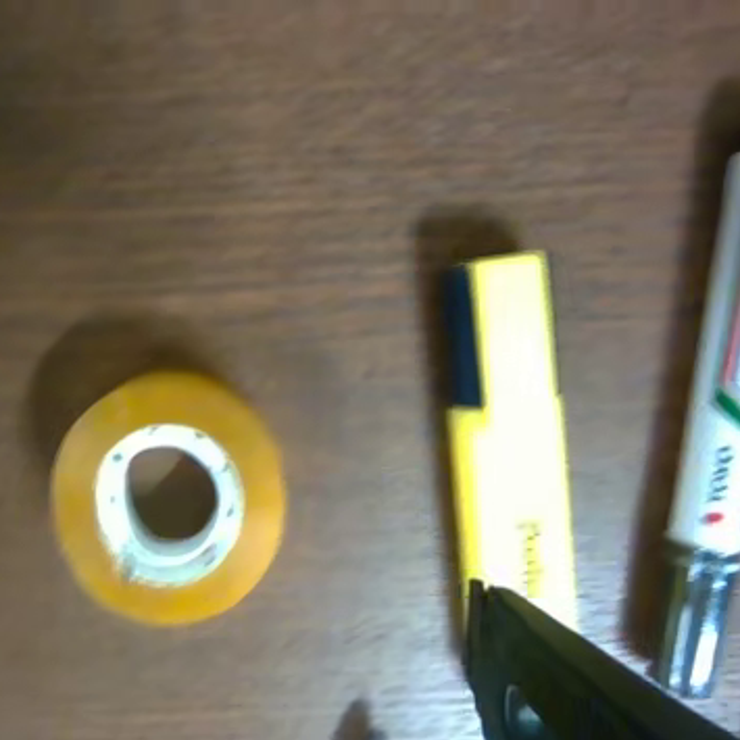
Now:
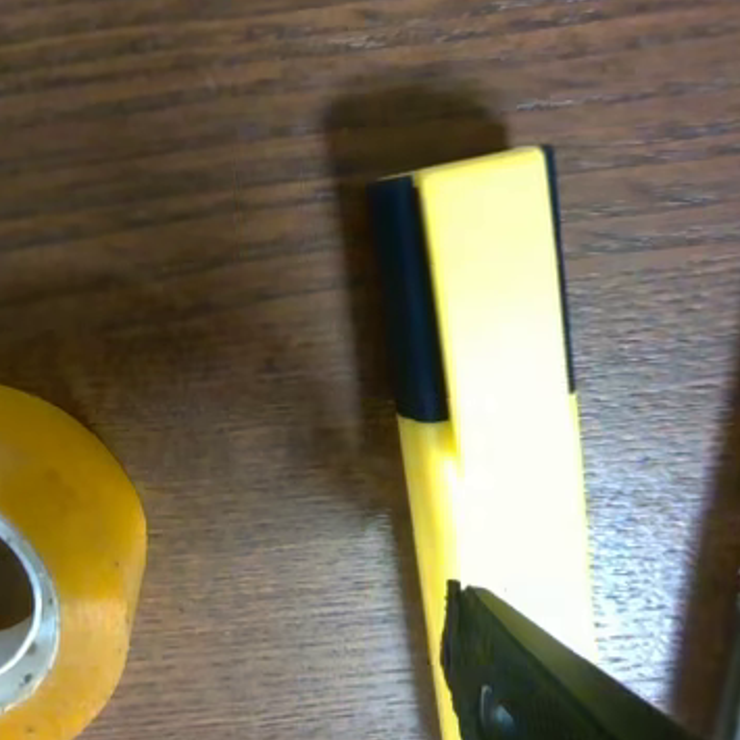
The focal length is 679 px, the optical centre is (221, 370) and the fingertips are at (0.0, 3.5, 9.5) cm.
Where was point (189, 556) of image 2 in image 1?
[306, 500]
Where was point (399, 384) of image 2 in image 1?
[452, 387]
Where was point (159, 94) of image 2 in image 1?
[316, 210]
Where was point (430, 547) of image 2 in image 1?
[466, 500]
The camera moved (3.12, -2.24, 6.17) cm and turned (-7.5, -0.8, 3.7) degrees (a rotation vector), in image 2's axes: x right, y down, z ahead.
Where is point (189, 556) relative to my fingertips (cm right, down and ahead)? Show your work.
In image 1: (306, 500)
Lens distortion: small
With the camera's turn undone = (306, 500) rotated by (7.5, 0.8, -3.7) degrees = (320, 404)
Disparity in y = 404 - 556 = -152 px
Pixels from centre = 404 - 370 = 34 px
Depth = (focal length × move down - pixels from centre × move ahead) / disparity = (679 × (-2.24) - 34 × 6.17) / (-152) = (-1520.96 - 209.78) / (-152) = -1730.74 / (-152) = 11.4 cm
Right of the camera = (x - centre x) × depth / focal length = (189 - 221) × 11.4 / 679 = -0.5 cm
Down from the camera = (y - centre y) × depth / focal length = (556 - 370) × 11.4 / 679 = 3.1 cm
Offset = (right, down, depth) - fingertips = (-0.5, 3.1, 11.4) - (0.0, 3.5, 9.5) = (-0.5, -0.4, 1.9) cm
If I closed now, would that point be between the fingertips? no
